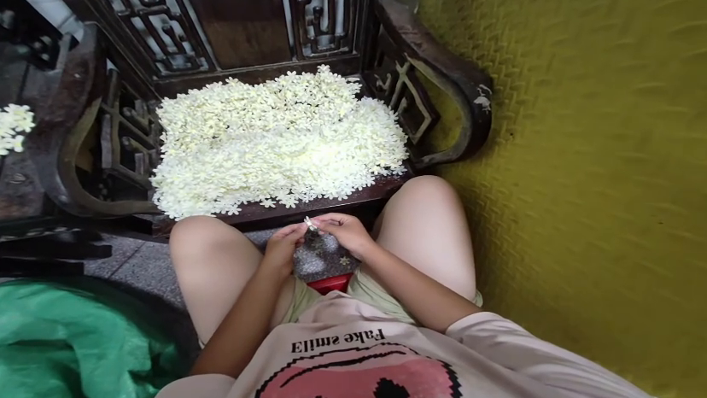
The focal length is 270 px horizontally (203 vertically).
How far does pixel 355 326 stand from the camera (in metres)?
0.341

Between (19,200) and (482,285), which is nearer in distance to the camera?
(19,200)

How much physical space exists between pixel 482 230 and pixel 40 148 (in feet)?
2.231

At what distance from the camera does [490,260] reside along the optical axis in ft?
1.634

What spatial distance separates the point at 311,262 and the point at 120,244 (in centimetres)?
64.6

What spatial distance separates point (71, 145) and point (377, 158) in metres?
0.528

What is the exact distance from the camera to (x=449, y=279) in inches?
16.54

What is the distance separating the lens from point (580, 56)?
28.5cm

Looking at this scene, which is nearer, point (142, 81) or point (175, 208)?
point (175, 208)

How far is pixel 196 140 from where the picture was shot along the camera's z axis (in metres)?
0.591

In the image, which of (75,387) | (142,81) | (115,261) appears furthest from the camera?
(115,261)

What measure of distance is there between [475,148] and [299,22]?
514 mm

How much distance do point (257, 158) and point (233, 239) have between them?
0.679ft

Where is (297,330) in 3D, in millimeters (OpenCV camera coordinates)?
(-74, 228, 338)

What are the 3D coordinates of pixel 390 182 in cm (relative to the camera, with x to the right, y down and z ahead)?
(8.1, -4.7, 62.7)

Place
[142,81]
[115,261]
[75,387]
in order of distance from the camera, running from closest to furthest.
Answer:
[75,387] < [142,81] < [115,261]

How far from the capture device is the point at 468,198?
0.541 metres

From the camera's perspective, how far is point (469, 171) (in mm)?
518

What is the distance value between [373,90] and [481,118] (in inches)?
15.69

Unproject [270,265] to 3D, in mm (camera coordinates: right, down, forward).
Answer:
(-124, 132, 382)

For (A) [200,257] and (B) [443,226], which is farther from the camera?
(B) [443,226]

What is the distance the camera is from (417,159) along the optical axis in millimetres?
620

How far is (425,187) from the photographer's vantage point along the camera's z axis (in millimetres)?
469
